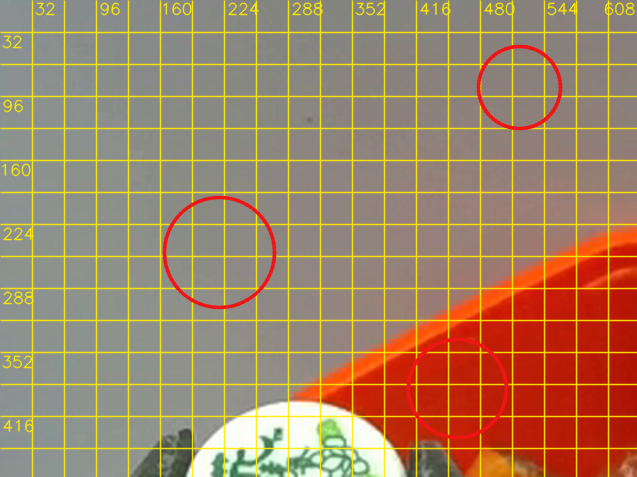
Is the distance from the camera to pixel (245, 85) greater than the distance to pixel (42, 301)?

no

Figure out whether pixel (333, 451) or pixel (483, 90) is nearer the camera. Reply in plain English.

The nearer one is pixel (333, 451).

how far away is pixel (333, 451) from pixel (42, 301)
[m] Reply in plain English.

Somewhere around 0.716 m.

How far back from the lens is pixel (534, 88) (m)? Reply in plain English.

That's 0.610 m.

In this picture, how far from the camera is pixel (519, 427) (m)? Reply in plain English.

The depth is 0.632 m.

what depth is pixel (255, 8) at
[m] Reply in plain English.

0.638 m or so.

